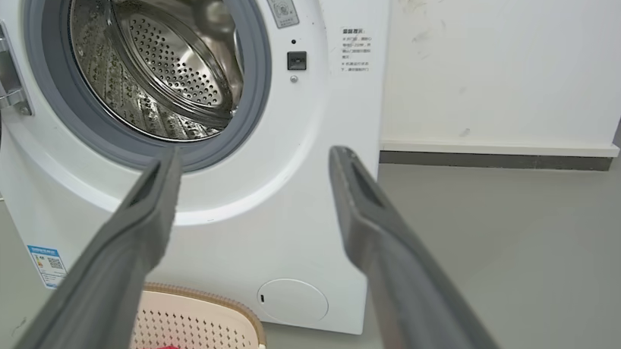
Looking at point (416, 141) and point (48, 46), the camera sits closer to point (48, 46).
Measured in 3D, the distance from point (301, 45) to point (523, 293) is 65.2cm.
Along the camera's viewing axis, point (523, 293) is 78.3cm out.
